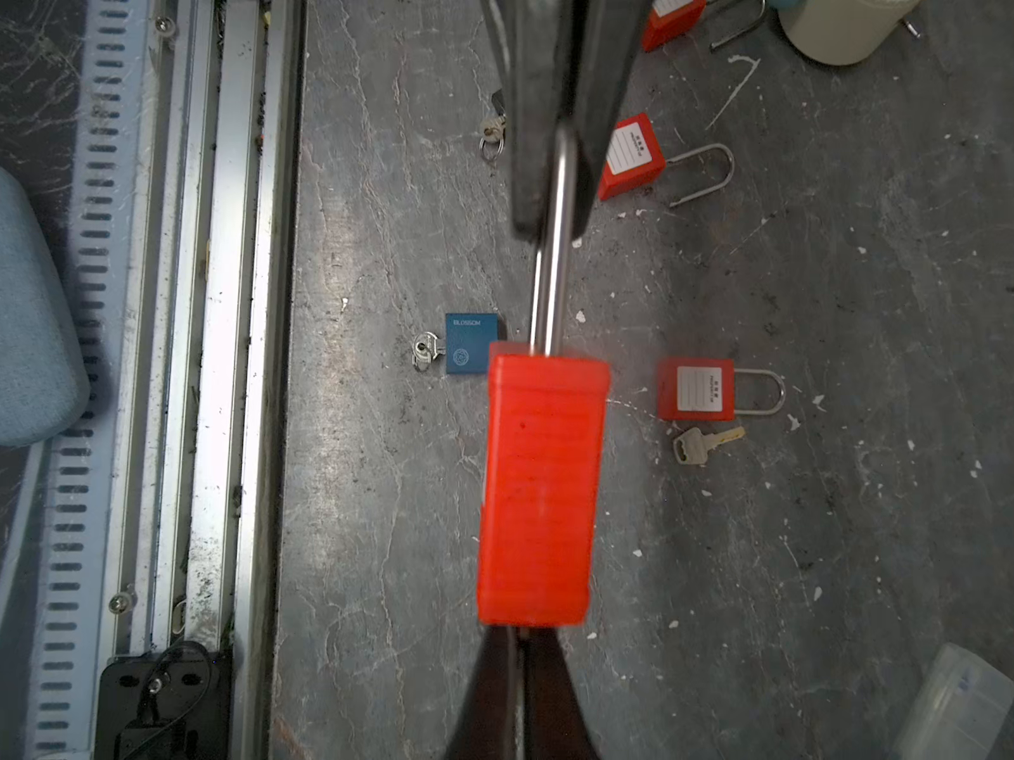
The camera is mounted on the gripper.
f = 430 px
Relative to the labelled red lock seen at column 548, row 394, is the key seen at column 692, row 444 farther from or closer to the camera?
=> farther
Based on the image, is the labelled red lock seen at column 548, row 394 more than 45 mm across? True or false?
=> false
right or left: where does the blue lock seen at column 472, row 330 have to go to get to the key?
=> right
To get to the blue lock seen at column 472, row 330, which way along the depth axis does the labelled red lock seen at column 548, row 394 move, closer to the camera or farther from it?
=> farther
